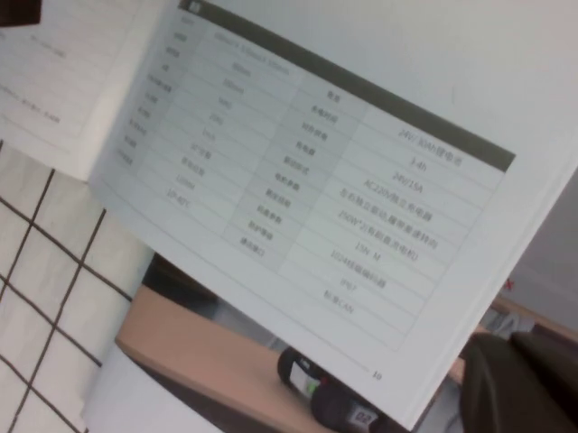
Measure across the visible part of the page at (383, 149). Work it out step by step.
Real size: about 19.8 cm
Edges: (172, 16), (528, 240)
Size in pixels = sqrt((528 - 172)^2 + (240 - 16)^2) = 421 px
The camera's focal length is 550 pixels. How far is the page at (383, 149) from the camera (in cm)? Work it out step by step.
Depth = focal length * real size / size in pixels = 550 * 19.8 / 421 = 25.9 cm
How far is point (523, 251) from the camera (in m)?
0.214
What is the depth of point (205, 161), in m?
0.254
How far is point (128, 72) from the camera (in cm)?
28.9
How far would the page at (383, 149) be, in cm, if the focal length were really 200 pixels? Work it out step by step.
Depth = focal length * real size / size in pixels = 200 * 19.8 / 421 = 9.4 cm
